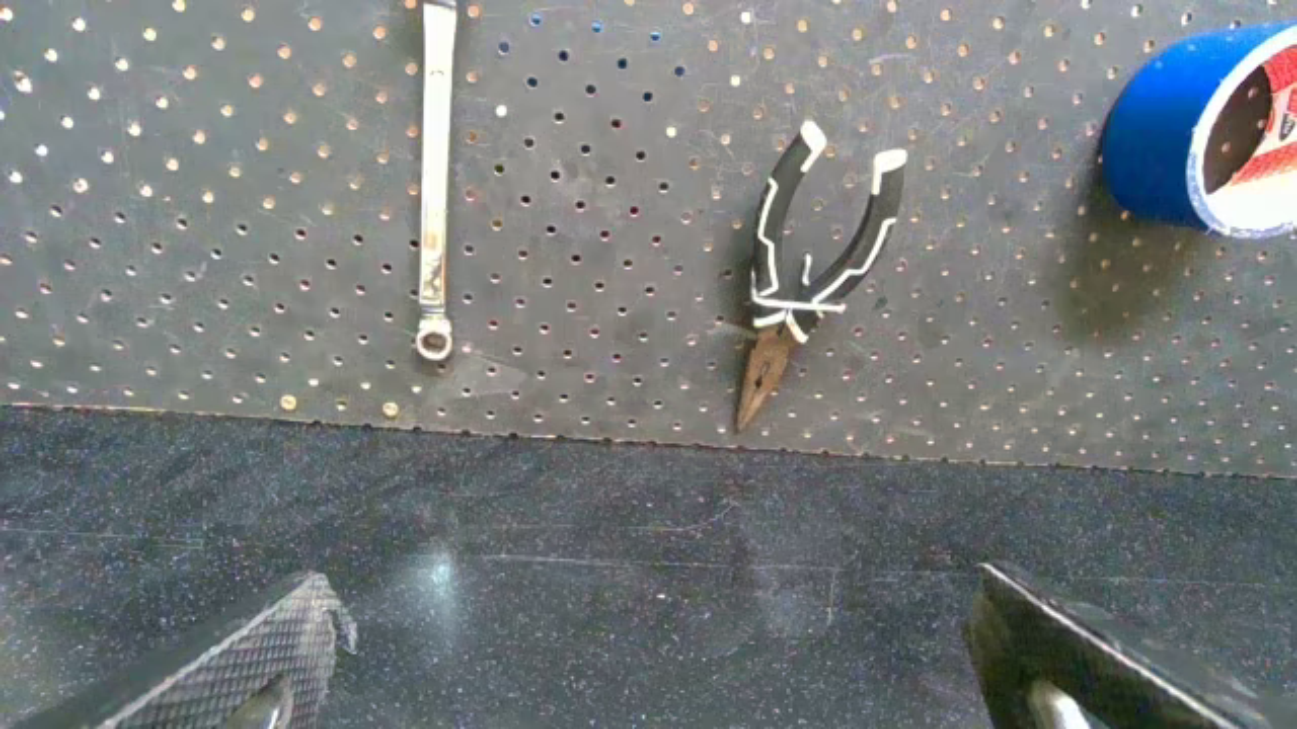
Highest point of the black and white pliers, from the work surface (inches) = 6.8
